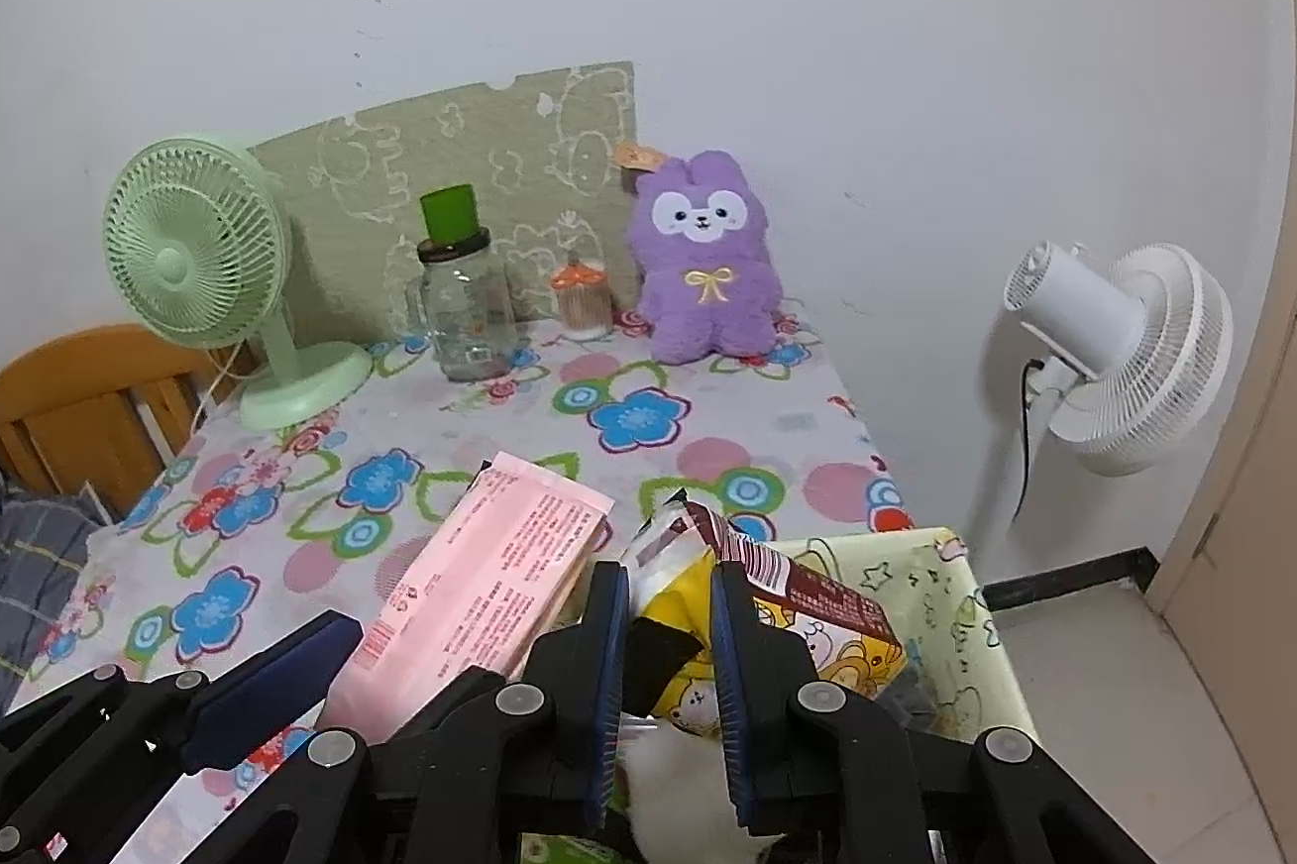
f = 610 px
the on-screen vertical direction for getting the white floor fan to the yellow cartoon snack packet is down
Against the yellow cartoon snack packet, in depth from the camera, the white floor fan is farther.
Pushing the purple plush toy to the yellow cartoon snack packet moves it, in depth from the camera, closer
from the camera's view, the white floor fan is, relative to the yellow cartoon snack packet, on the right.
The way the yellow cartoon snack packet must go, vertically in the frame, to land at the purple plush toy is up.
